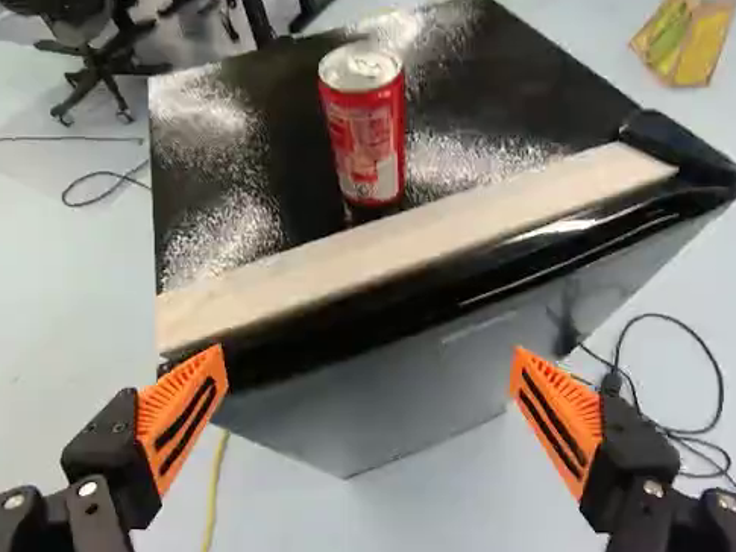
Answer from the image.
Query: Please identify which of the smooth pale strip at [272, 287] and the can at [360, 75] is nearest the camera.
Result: The can.
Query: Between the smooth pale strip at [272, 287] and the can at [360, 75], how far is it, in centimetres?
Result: Approx. 16.0 cm.
